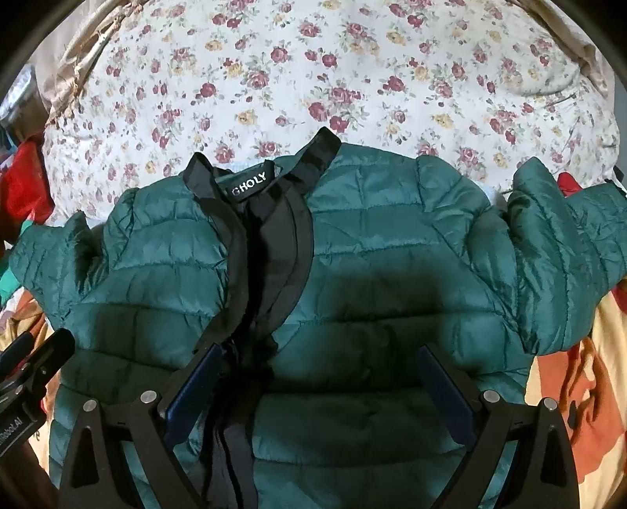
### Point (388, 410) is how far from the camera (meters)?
about 0.126 meters

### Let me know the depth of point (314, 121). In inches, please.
about 10.1 inches

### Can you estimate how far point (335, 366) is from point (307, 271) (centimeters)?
about 7.3 centimeters

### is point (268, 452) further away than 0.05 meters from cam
yes

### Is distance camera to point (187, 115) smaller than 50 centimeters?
yes

